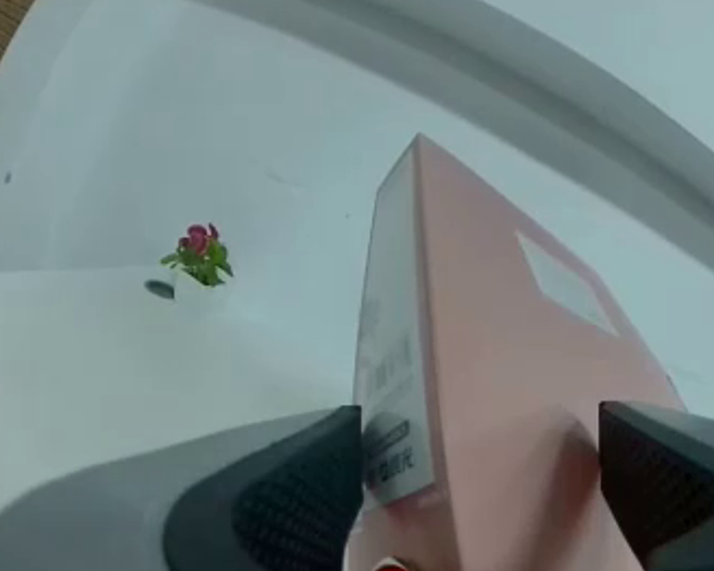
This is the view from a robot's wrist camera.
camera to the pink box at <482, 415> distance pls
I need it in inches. Roughly 3.0 in.
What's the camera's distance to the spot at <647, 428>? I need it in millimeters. About 51 mm from the camera.
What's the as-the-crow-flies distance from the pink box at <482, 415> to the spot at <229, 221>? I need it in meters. Approximately 0.755 m.
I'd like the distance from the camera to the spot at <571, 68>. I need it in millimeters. About 457 mm from the camera.
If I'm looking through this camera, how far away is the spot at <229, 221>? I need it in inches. Approximately 29.3 in.
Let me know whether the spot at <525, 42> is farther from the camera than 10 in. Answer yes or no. yes
